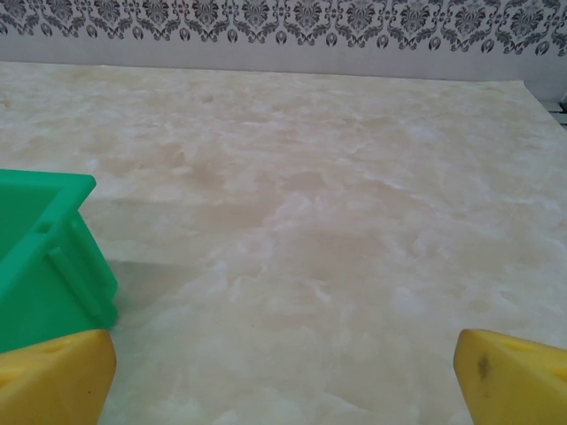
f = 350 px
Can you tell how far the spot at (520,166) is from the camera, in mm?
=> 298 mm
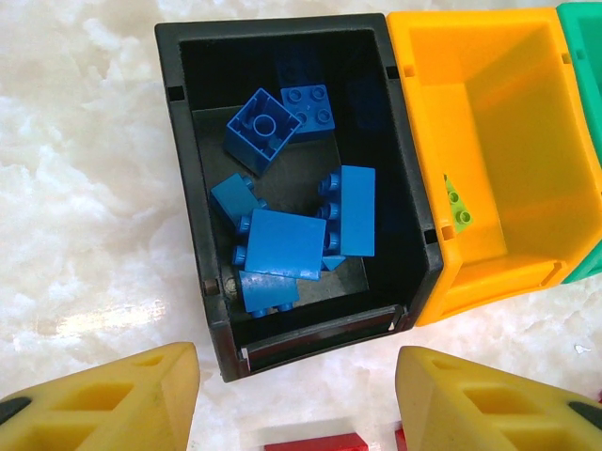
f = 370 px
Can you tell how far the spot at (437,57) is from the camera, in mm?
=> 241 mm
